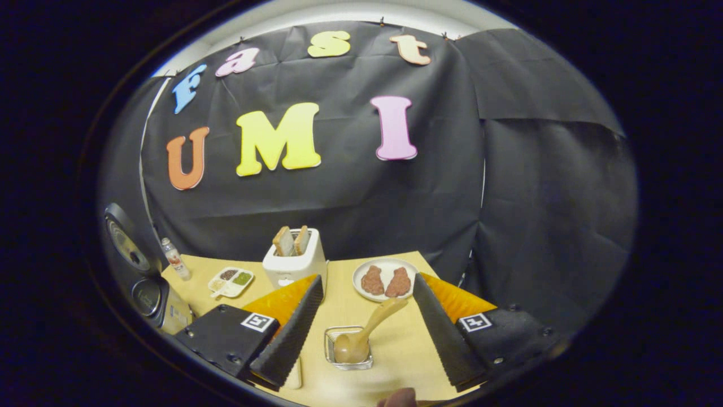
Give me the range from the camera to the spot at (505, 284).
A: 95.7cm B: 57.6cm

B: 57.6cm

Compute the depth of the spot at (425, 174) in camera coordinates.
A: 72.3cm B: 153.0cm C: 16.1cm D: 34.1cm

A: 72.3cm

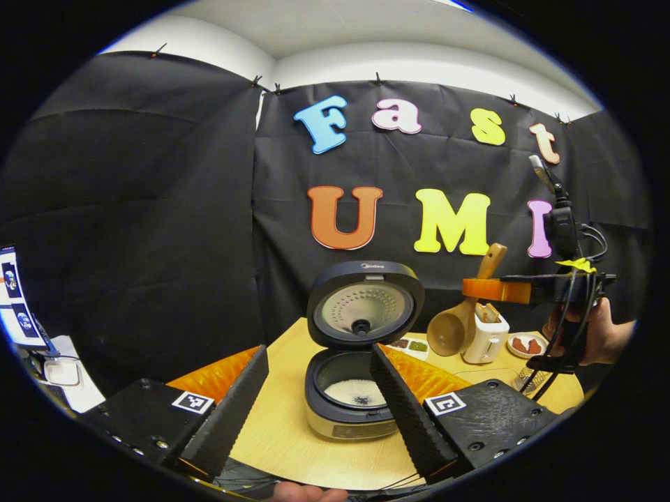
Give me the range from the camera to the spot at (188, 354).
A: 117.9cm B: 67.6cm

B: 67.6cm

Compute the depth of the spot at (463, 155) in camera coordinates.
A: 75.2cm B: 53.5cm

A: 75.2cm

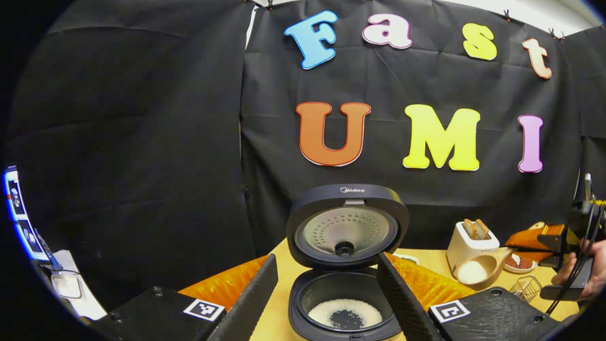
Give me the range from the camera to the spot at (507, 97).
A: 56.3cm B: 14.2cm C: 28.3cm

A: 56.3cm

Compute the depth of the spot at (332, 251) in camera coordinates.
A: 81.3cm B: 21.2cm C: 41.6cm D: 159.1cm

C: 41.6cm

